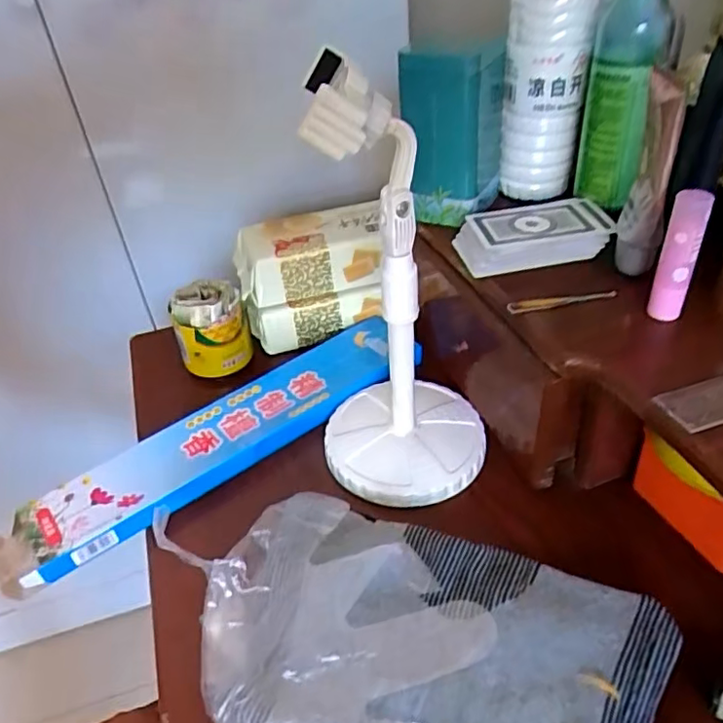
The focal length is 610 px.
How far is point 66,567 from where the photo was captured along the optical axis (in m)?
0.411

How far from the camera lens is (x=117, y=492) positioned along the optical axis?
0.448 m

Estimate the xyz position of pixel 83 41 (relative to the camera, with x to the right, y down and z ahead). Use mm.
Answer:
(-358, -412, 783)

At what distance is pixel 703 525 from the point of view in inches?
14.83

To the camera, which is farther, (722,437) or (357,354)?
(357,354)

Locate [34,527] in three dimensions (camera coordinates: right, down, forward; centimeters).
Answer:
(-23.0, 11.7, 42.7)

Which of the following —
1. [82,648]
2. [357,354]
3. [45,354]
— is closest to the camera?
[357,354]

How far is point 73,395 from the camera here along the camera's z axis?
0.899m

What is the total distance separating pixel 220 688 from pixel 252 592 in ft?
0.177

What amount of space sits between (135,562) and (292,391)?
29.62 inches

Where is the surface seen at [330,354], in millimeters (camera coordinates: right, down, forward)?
(-28, -7, 556)

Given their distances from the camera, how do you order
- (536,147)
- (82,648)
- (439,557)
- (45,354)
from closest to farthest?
(439,557) < (536,147) < (45,354) < (82,648)

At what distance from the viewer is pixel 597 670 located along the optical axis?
31.8 centimetres

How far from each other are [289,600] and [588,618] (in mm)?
171

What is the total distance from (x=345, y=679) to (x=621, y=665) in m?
0.146

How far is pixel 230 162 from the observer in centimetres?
94.8

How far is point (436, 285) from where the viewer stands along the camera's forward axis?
1.918ft

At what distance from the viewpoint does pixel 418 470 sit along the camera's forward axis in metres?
0.442

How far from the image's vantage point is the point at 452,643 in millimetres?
333

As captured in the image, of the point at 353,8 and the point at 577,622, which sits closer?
the point at 577,622

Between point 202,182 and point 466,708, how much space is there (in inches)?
36.10

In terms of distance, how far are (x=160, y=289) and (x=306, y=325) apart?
0.807 meters

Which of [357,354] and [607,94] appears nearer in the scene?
[607,94]
